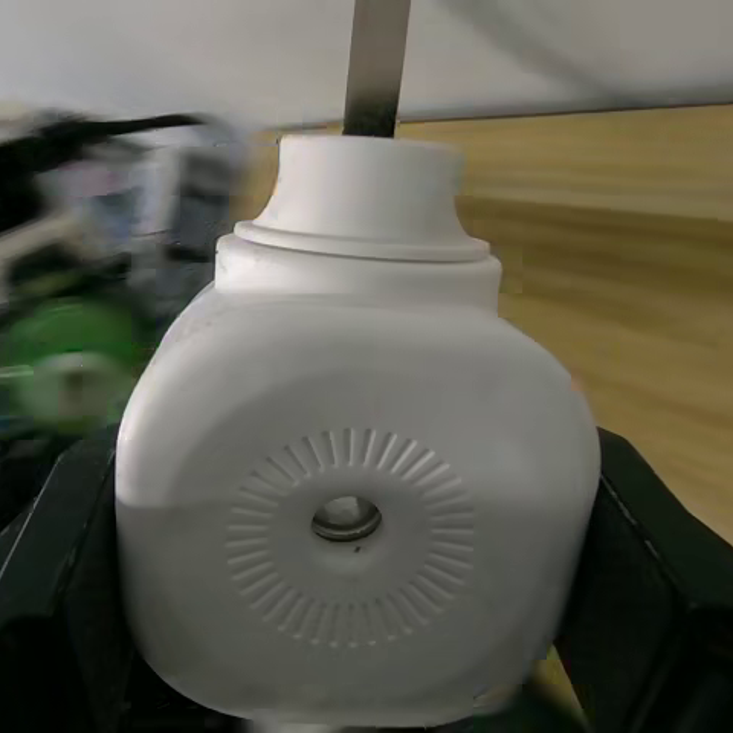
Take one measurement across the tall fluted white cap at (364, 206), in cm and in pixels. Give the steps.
Physical span ≈ 1.3 cm
Edge pixels: (360, 257), (370, 138)
Span in pixels = √((370 − 360)² + (257 − 138)²) = 119 px
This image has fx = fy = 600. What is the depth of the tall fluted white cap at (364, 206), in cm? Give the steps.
Distance from the camera = focal length × physical span ÷ span in pixels = 600 × 1.3 ÷ 119 = 6.6 cm
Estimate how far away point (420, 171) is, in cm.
6.8
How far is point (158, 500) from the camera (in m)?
0.07
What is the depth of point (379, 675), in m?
0.08
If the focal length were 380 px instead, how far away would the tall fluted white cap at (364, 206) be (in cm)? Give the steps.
Distance from the camera = focal length × physical span ÷ span in pixels = 380 × 1.3 ÷ 119 = 4.2 cm
